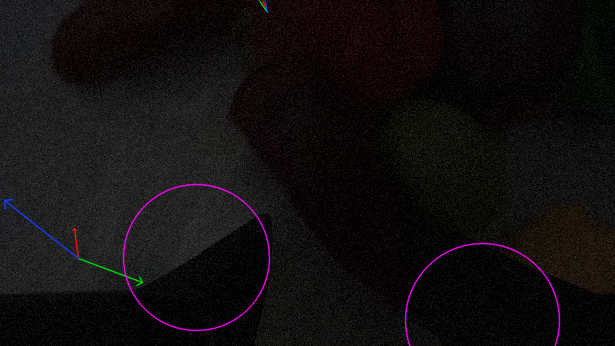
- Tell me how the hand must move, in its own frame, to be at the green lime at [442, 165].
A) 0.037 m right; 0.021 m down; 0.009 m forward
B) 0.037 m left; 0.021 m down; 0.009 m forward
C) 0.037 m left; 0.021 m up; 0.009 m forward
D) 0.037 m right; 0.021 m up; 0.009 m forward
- D
